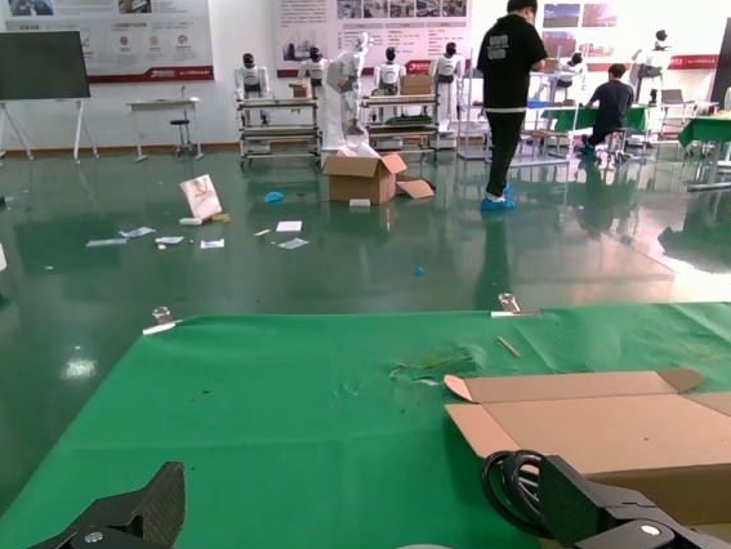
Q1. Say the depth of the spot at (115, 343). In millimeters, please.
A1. 2134 millimeters

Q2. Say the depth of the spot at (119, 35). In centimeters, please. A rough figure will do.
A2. 532 centimeters

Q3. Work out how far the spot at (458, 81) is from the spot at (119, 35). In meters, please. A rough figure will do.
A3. 3.71 meters

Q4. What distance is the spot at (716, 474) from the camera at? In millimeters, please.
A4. 437 millimeters

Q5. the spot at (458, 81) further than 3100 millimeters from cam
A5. yes

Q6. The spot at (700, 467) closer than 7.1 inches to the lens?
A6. no

